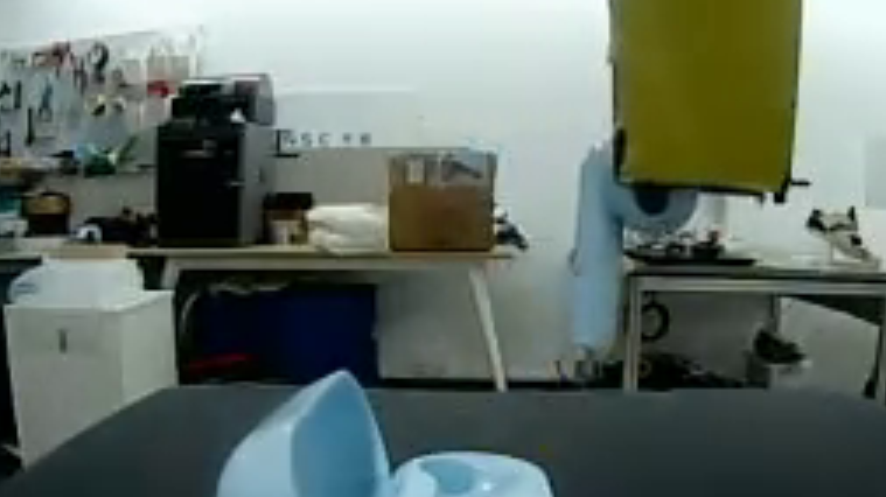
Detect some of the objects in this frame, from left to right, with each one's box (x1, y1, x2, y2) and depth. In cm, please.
1. white cabinet: [4, 290, 175, 462]; 196.9 cm
2. black coffee machine: [158, 77, 277, 248]; 252.2 cm
3. cardboard box: [389, 150, 497, 252]; 244.9 cm

